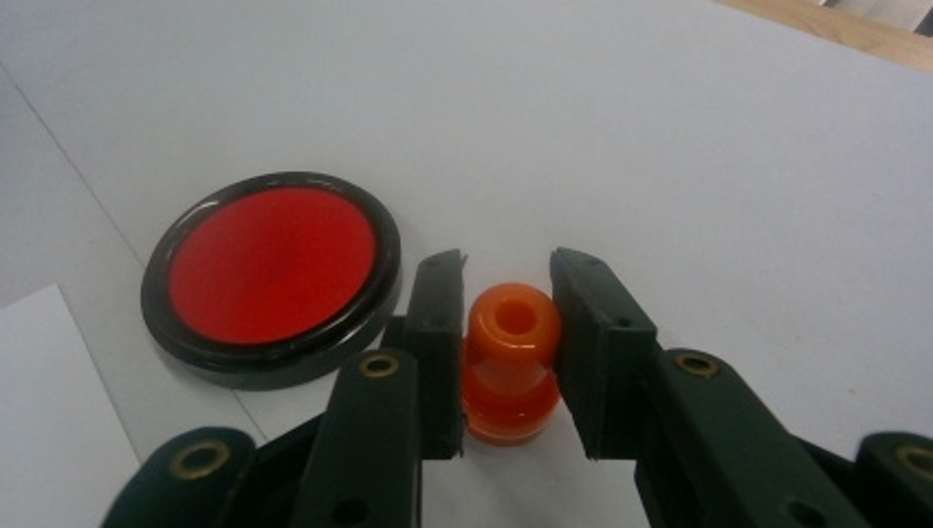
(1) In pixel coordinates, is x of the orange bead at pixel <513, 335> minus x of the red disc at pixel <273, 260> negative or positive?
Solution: positive
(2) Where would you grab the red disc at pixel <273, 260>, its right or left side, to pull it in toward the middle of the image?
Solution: right
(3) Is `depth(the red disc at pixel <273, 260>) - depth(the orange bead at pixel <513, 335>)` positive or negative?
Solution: positive
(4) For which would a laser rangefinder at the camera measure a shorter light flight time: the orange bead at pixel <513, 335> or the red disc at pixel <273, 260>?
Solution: the orange bead
